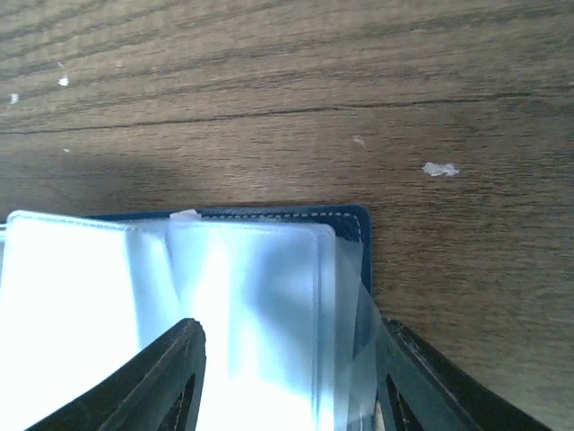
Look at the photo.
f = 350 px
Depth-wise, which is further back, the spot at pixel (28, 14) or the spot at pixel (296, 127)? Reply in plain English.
It would be the spot at pixel (28, 14).
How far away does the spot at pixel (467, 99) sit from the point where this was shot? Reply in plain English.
Approximately 0.100 metres.
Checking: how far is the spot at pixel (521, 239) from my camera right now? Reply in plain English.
It's about 0.096 metres away.
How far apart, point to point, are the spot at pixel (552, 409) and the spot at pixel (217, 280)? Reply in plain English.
Around 0.103 metres.
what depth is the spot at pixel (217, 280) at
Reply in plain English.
Maybe 0.115 metres.
